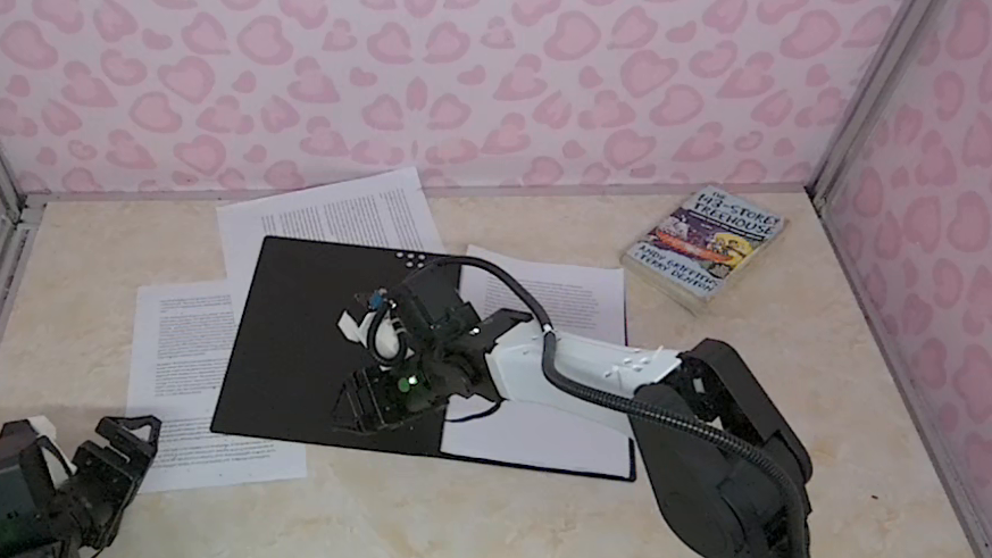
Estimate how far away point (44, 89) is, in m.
1.13
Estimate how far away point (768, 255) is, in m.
1.13
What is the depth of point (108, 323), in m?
1.10
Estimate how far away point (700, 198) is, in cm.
120.1
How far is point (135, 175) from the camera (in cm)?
124.2
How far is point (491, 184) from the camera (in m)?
1.26
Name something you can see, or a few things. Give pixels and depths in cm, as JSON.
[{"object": "back printed paper sheet", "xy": [391, 207], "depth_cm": 122.1}, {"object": "left middle printed sheet", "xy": [208, 313], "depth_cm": 110.1}, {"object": "colourful paperback book", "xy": [697, 249], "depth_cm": 113.9}]
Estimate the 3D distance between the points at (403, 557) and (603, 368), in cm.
37.1
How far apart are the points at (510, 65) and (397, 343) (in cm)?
42.6
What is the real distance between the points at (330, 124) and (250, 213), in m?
0.17
